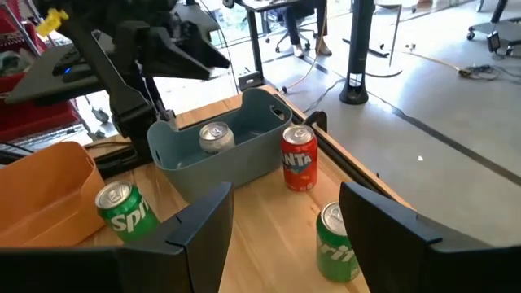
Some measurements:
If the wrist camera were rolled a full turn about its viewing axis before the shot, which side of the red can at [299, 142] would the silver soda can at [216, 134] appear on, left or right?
Left.

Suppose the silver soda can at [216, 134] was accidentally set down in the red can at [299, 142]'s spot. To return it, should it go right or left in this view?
Left.

